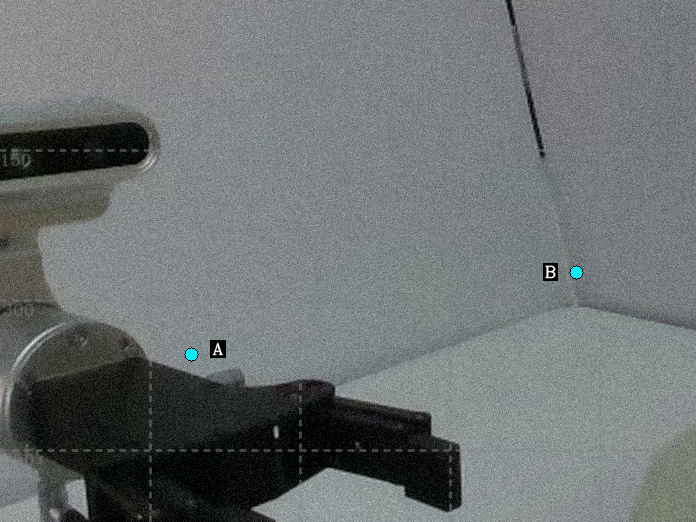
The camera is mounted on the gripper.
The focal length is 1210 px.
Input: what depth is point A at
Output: 89.0 centimeters
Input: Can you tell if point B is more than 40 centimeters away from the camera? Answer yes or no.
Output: Yes
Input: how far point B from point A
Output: 31.5 centimeters
